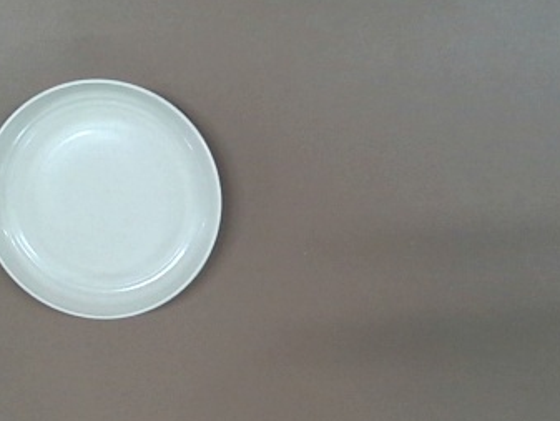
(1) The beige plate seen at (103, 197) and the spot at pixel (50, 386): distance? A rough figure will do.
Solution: Approx. 19cm.
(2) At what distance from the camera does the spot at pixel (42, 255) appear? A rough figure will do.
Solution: Approx. 53cm.
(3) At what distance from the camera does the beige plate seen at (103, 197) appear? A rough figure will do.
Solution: Approx. 53cm.
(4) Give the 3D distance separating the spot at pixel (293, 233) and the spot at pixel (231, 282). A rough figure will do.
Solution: Approx. 7cm.
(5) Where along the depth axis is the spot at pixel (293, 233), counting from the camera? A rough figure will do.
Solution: Approx. 56cm.
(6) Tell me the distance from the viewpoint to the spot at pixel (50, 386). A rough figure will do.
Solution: Approx. 56cm.
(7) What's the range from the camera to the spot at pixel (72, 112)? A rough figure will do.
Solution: Approx. 51cm.
